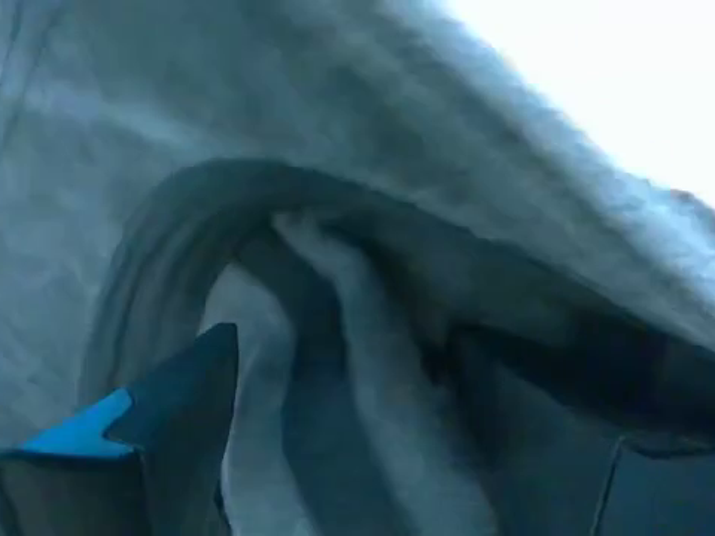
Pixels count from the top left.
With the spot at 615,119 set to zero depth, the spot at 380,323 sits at 2.1 centimeters.
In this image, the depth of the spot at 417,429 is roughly 10.6 centimeters.
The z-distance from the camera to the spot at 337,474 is 11.2 centimeters.
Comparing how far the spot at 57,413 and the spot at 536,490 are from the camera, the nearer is the spot at 536,490.
